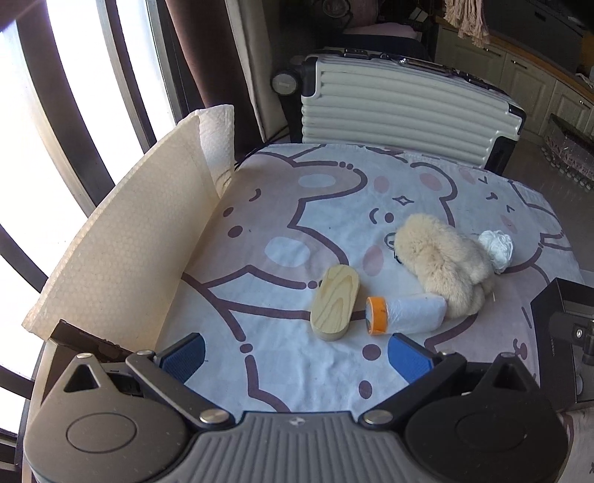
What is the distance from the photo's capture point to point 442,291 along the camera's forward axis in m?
0.280

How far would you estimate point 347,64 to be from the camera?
14.73 inches

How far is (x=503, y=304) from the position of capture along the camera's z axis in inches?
12.22

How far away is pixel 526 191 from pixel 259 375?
613 millimetres

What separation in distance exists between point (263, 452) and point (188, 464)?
1.6 cm

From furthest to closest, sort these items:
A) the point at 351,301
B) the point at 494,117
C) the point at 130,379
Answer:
1. the point at 494,117
2. the point at 351,301
3. the point at 130,379

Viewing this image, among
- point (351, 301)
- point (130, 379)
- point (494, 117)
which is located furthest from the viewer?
point (494, 117)

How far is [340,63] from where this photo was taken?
375 mm

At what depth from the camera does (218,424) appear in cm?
6.1

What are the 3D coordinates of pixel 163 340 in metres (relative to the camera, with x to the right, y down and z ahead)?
(-0.167, 0.076, 0.321)

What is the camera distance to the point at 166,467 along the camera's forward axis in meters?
0.044

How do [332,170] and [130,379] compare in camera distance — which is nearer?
[130,379]

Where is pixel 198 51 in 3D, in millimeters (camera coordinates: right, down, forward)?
(-156, -360, 322)

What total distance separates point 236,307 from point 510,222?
466 millimetres

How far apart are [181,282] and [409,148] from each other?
49.0cm

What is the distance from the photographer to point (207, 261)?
14.94 inches

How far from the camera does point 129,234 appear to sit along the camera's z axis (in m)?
0.287

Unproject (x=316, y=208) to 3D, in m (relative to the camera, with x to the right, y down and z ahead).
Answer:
(0.028, -0.104, 0.413)

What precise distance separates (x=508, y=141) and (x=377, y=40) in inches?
14.58

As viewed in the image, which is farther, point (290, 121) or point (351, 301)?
point (290, 121)

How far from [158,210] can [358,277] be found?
26.5 cm

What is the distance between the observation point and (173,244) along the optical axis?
1.198 ft

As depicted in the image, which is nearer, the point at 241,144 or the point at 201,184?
the point at 201,184
